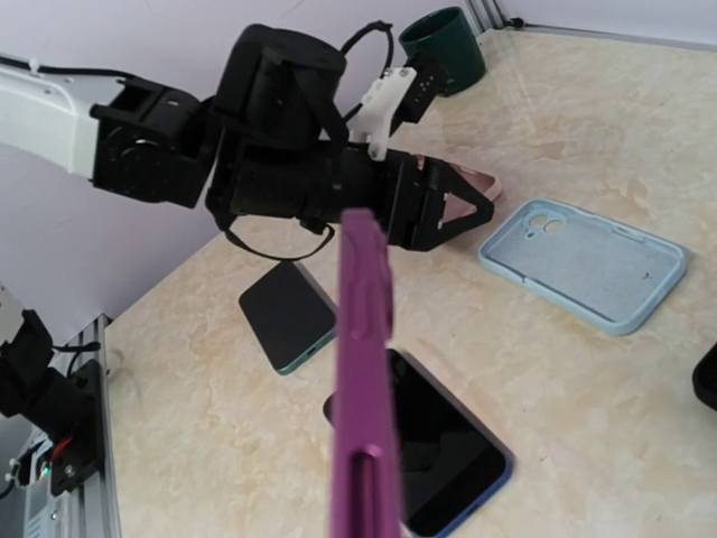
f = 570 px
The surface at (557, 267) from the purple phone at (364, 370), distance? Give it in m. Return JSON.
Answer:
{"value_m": 0.345}
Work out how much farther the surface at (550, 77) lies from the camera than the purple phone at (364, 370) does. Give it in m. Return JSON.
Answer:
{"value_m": 0.518}
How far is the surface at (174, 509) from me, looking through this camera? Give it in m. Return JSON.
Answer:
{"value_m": 0.427}
